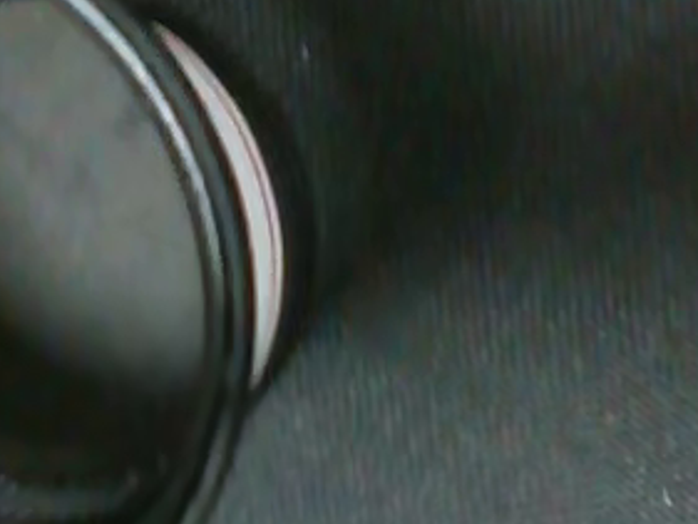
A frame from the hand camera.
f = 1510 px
(1) Say the depth of the point at (649, 363). Answer in mm. Answer in a sentence.
Solution: The camera is 245 millimeters from the point at (649, 363).
(2) please estimate depth for the point at (505, 336)
Answer in mm. Tell me briefly.
Solution: 247 millimeters, roughly.
(3) Can you tell how far the point at (470, 75) is from the camera? Answer in mm. Tell me briefly.
Solution: Depth: 243 millimeters.
(4) What's the distance from my viewpoint to the point at (80, 177)? Answer in mm. Tell me briefly.
Solution: Around 245 millimeters.
(5) Is the point at (381, 319) at less than 600 millimeters from the camera? Answer yes or no.
Solution: Yes
